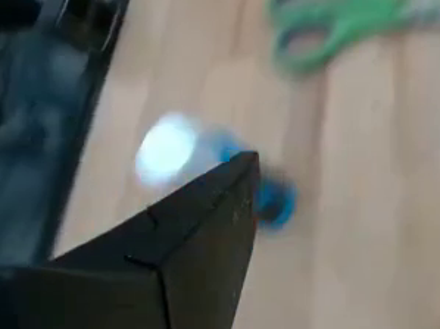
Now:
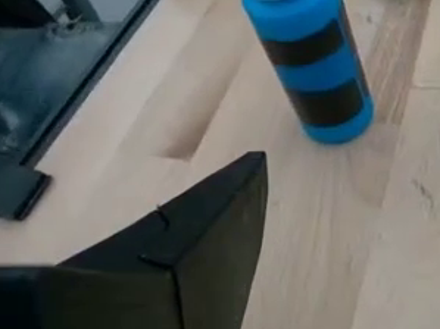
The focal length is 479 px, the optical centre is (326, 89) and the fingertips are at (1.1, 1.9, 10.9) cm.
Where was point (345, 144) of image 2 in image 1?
[280, 227]
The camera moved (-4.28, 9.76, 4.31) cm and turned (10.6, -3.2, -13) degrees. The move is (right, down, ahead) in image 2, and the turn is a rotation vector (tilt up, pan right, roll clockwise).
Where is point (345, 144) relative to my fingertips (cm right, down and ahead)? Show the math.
Same point in image 1: (280, 227)
Lens distortion: small
Corrected for the turn = (280, 227) rotated by (-10.6, 3.2, 13) degrees = (262, 315)
Parallax in y = 315 - 144 = 171 px
Pixels from centre = 315 - 89 = 226 px
Depth = (focal length * move down - pixels from centre * move ahead) / parallax = (479 * 9.76 - 226 * 4.31) / 171 = (4675.04 - 974.06) / 171 = 3700.98 / 171 = 21.6 cm
Right of the camera = (x - centre x) * depth / focal length = (345 - 326) * 21.6 / 479 = 0.9 cm
Down from the camera = (y - centre y) * depth / focal length = (144 - 89) * 21.6 / 479 = 2.5 cm
Offset = (right, down, depth) - fingertips = (0.9, 2.5, 21.6) - (1.1, 1.9, 10.9) = (-0.2, 0.6, 10.7) cm
Between the fingers? no
